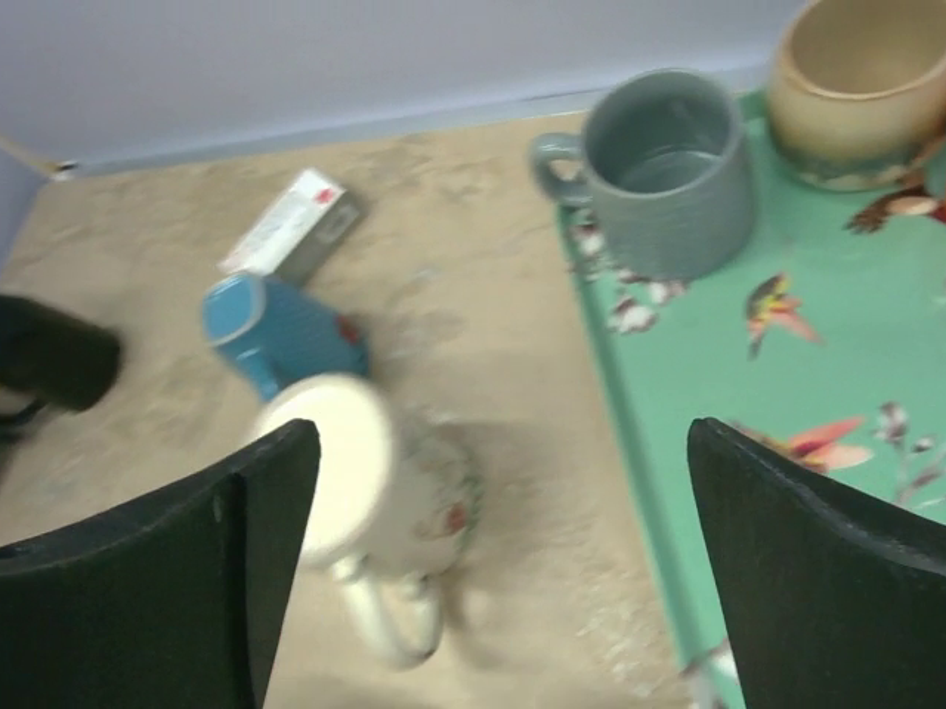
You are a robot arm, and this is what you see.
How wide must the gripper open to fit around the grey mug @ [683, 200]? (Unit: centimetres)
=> 9.2
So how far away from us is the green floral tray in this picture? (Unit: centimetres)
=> 34.5
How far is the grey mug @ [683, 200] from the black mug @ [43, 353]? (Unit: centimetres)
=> 51.4
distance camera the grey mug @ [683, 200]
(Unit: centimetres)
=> 34.0
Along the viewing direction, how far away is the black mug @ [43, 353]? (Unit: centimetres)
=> 52.1
